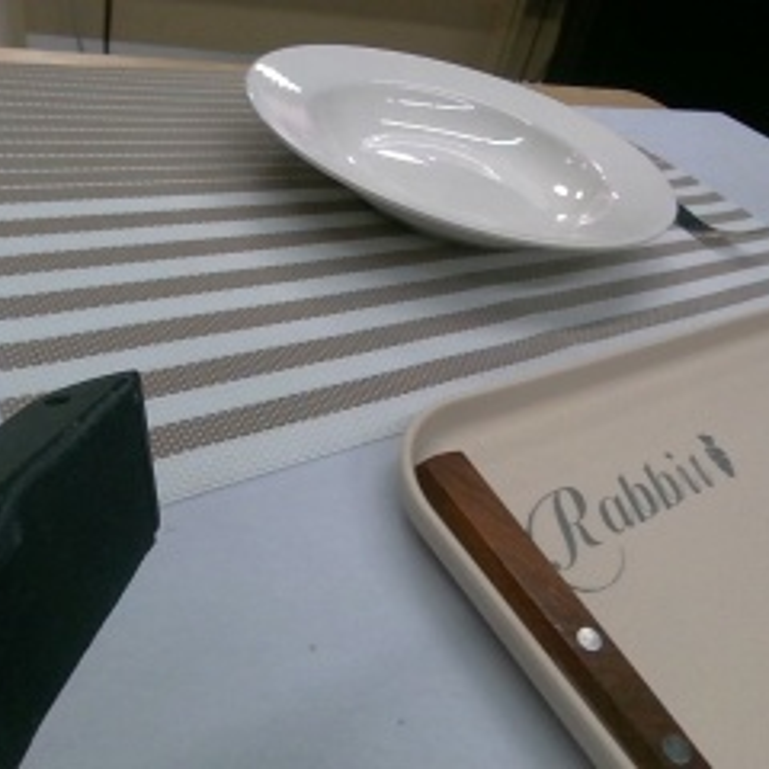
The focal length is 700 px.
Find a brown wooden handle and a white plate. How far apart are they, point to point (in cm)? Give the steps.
Brown wooden handle: at (565, 632), depth ≈ 15.7 cm
White plate: at (466, 152), depth ≈ 39.0 cm
Offset across the image ≈ 18.7 cm
Depth offset = 39.0 - 15.7 = 23.3 cm
Total distance = sqrt(offset across the image^2 + depth offset^2) = sqrt(18.7^2 + 23.3^2) = 29.9 cm
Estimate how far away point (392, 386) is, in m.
0.229
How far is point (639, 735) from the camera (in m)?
0.143
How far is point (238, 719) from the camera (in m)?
0.138
